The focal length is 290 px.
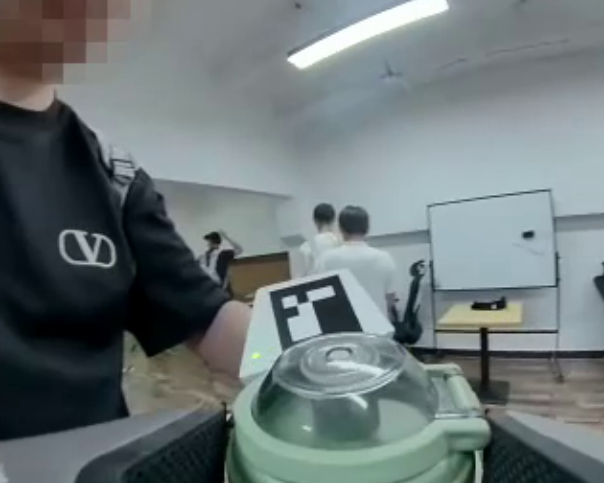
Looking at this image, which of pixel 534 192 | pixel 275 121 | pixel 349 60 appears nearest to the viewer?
pixel 534 192

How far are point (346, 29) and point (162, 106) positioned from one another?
74.01 inches

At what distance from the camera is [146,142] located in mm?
2591

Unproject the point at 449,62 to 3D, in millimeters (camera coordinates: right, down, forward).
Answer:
(1501, -1980, 2639)

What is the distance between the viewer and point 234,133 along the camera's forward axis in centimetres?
337.3

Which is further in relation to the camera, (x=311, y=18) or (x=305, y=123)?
(x=305, y=123)

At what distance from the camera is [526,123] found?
2.322m

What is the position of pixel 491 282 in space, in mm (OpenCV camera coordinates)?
(1850, 379, 2439)

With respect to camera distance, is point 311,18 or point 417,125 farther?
point 417,125

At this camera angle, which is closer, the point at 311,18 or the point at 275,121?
the point at 311,18

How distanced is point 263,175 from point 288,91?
1131 mm

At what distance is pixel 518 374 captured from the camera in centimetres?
212.9

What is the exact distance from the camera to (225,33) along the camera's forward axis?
2.588 m

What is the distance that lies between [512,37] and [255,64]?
271.7 cm

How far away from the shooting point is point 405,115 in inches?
124.57

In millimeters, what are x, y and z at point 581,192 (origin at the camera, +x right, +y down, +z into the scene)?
(2626, -552, 2003)

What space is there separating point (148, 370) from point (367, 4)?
499.2 cm

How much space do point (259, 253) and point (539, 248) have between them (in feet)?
11.553

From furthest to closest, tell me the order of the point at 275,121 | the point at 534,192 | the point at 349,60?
1. the point at 275,121
2. the point at 349,60
3. the point at 534,192

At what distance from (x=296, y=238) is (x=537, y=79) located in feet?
11.828

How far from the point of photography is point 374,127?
342.6 cm

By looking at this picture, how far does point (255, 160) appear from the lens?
11.738ft

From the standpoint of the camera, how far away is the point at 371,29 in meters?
1.809
